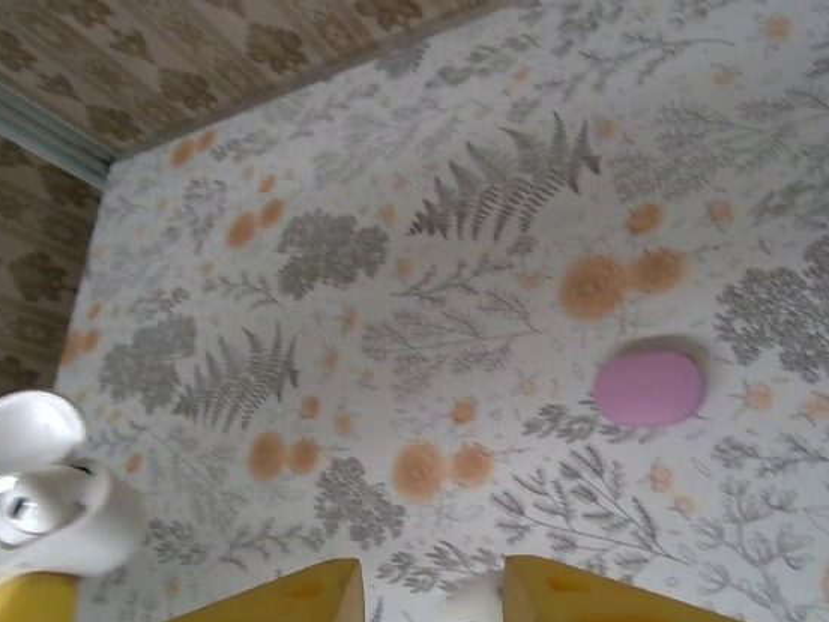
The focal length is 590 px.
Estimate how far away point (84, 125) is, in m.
0.764
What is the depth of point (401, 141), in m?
0.514
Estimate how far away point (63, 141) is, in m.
0.768
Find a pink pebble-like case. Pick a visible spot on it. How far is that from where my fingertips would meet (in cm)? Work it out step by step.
Where the fingertips would meet: pixel (433, 583), depth ≈ 9.3 cm
Pink pebble-like case: pixel (651, 389), depth ≈ 32.6 cm
Forward = object depth − fingertip depth = 32.6 − 9.3 = 23.3 cm
Right of the fingertips ≈ 12.4 cm
Down from the fingertips ≈ -1.9 cm
Total distance = √(forward² + right² + down²) = √(23.3² + 12.4² + (-1.9)²) = 26.5 cm
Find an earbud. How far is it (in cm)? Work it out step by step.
Location: (42, 502)
Edges: (28, 474), (52, 531)
Size in pixels = √((52 − 28)² + (531 − 474)²) = 62 px
Actual size ≈ 1.5 cm
Distance from the camera = focal length × actual size / size in pixels = 590 × 1.5 / 62 = 14.3 cm
